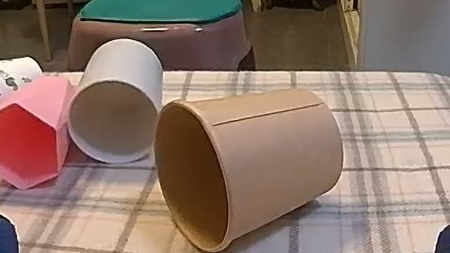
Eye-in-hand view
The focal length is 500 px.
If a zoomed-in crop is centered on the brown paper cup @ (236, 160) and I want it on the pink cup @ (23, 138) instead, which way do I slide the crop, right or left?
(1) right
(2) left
(2) left
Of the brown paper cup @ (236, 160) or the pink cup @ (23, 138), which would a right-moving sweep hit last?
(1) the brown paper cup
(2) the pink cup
(1) the brown paper cup
